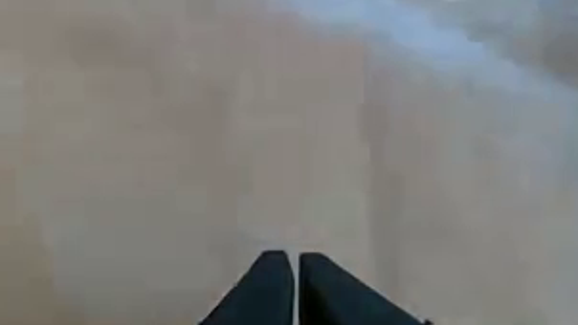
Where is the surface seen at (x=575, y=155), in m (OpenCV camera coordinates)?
(0.095, -0.002, 0.214)

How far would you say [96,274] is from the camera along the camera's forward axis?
11.1 centimetres

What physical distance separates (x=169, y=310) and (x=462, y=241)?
8.7 centimetres

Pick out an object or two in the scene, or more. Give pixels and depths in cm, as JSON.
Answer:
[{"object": "wrap", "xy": [467, 41], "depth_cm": 20.3}]

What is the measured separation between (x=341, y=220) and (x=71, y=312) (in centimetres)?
6.7

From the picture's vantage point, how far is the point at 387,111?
0.171 metres

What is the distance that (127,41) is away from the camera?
13.3 cm

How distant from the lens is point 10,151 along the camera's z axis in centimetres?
11.0

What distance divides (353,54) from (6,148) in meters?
0.096

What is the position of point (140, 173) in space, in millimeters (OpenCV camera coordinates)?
(-30, 2, 124)

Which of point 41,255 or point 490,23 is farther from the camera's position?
point 490,23

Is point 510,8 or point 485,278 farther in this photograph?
point 510,8

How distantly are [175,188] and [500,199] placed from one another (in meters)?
0.102

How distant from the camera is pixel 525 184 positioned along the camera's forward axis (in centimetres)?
19.3

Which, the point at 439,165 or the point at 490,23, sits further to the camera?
the point at 490,23

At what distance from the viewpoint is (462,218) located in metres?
0.172

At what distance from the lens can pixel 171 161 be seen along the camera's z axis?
0.422ft

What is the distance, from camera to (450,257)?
0.164m
